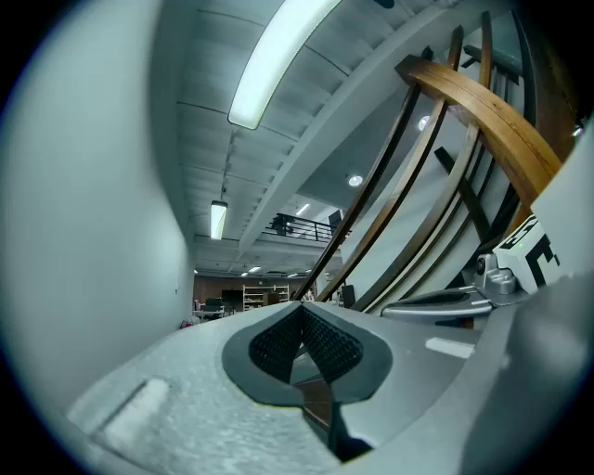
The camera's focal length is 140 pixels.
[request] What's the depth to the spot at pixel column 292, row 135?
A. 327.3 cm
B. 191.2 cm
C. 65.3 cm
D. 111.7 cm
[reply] D
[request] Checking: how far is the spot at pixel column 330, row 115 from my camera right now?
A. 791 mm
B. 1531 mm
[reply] A
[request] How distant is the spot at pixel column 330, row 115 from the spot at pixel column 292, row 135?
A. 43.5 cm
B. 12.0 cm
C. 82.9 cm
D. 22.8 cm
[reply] A
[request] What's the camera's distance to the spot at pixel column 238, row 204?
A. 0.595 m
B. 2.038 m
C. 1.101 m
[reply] B
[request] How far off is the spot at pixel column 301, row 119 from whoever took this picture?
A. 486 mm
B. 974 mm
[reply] B
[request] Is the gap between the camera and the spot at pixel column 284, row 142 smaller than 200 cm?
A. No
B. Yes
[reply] B
